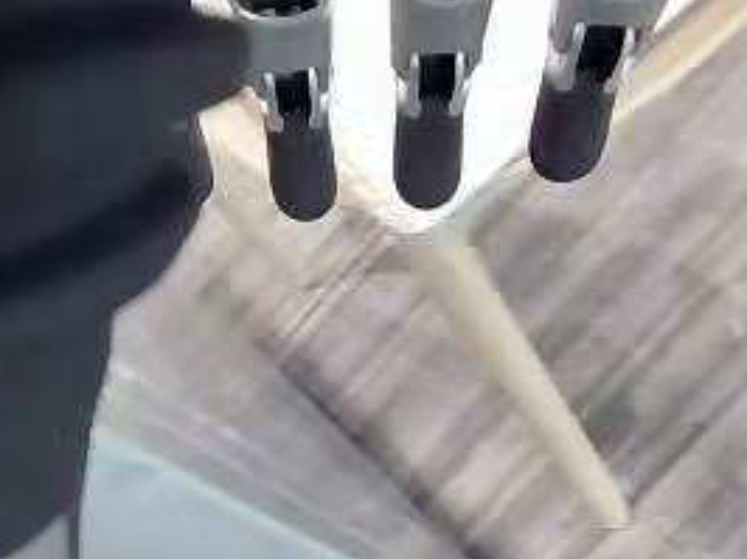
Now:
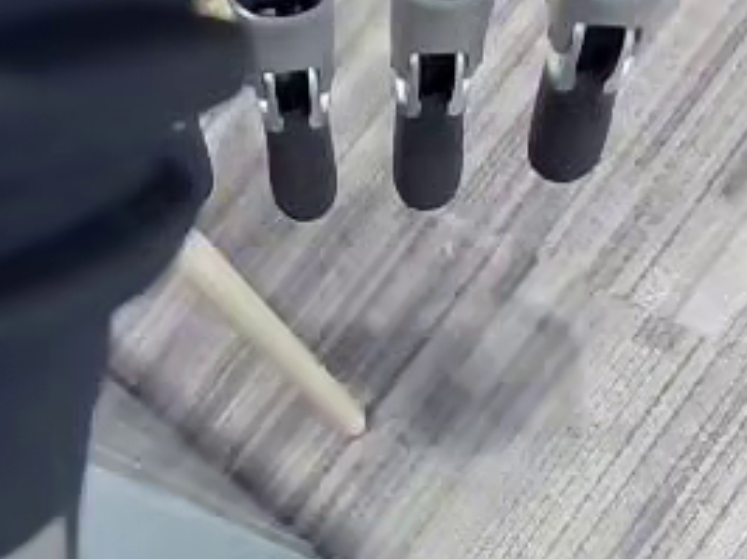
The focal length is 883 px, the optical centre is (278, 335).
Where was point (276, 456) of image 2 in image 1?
[517, 536]
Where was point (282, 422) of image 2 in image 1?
[525, 496]
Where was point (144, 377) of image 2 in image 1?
[367, 426]
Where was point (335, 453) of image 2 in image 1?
[588, 544]
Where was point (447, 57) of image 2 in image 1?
on the gripper
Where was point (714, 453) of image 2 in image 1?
out of view
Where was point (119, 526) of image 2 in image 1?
out of view
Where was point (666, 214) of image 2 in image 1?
out of view
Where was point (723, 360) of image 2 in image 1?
out of view
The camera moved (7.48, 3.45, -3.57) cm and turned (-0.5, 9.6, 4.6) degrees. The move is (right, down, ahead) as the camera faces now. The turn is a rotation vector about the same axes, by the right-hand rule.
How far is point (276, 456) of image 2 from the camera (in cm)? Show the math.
In image 1: (517, 536)
Lens distortion: small
Corrected for the turn = (517, 536) rotated by (0.5, -9.6, -4.6) degrees = (378, 508)
Disparity in x = 378 − 276 = 102 px
Pixels from centre = 378 − 278 = 100 px
Depth = (focal length × move right − pixels from centre × move ahead) / disparity = (883 × 7.48 − 100 × (-3.57)) / 102 = (6604.84 − (-357)) / 102 = 6961.84 / 102 = 68.3 cm
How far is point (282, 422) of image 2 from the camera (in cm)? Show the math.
In image 1: (525, 496)
Lens distortion: small
Corrected for the turn = (525, 496) rotated by (0.5, -9.6, -4.6) degrees = (382, 469)
Disparity in x = 382 − 282 = 100 px
Pixels from centre = 382 − 278 = 104 px
Depth = (focal length × move right − pixels from centre × move ahead) / disparity = (883 × 7.48 − 104 × (-3.57)) / 100 = (6604.84 − (-371.28)) / 100 = 6976.12 / 100 = 69.8 cm
